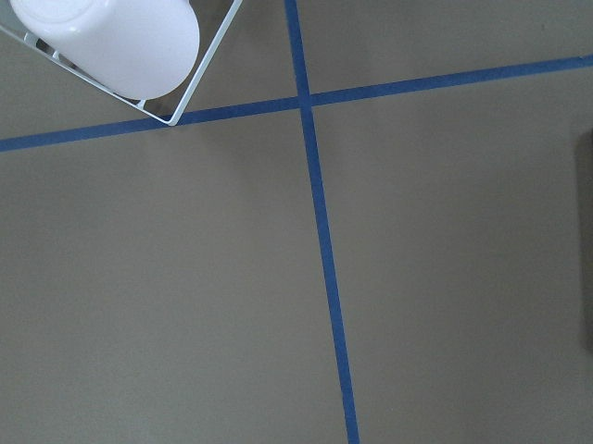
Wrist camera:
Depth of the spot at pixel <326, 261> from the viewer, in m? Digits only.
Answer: 0.367
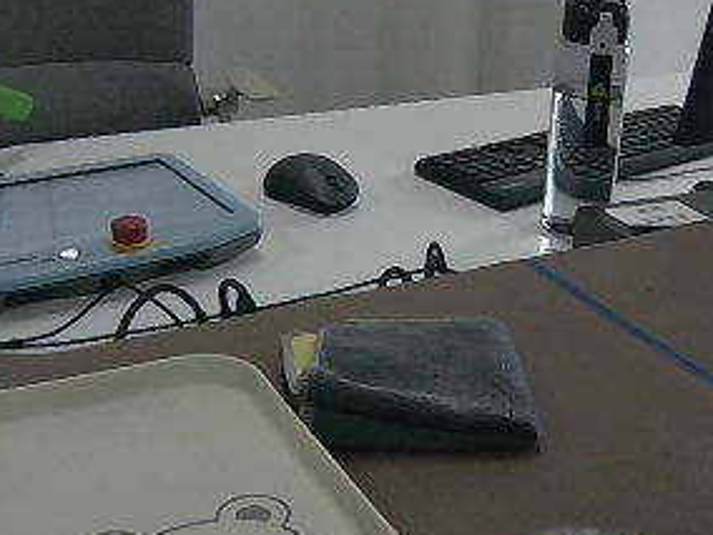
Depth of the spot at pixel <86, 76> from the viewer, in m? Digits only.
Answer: 2.120
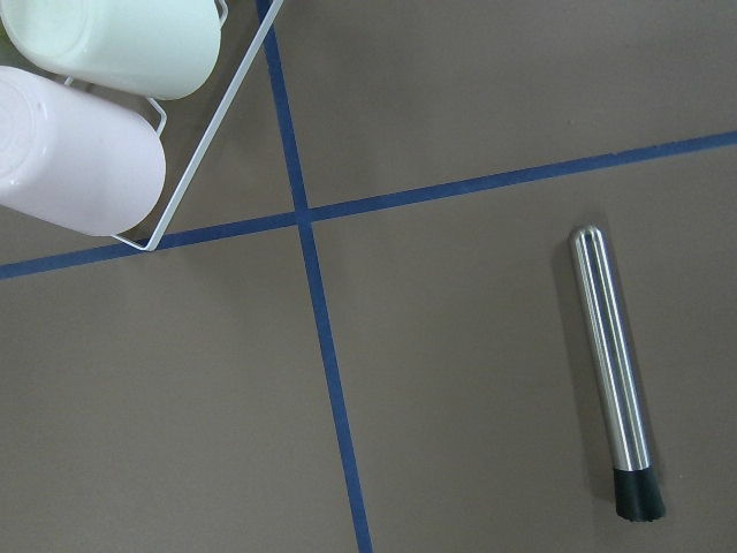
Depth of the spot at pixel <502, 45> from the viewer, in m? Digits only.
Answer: 0.391
